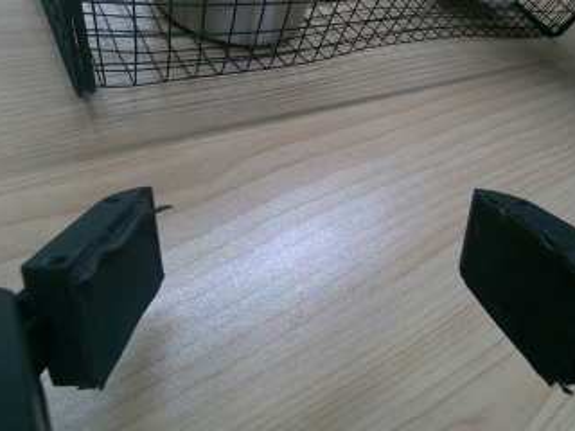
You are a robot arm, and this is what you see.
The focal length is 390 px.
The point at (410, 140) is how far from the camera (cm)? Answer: Somewhere near 20.5 cm.
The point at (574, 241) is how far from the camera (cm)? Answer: Somewhere near 7.3 cm.
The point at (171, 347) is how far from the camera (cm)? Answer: Somewhere near 12.3 cm.
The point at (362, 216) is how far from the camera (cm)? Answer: Somewhere near 17.0 cm.
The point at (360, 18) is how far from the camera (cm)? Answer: Somewhere near 25.6 cm.
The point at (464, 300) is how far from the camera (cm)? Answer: Somewhere near 16.0 cm.
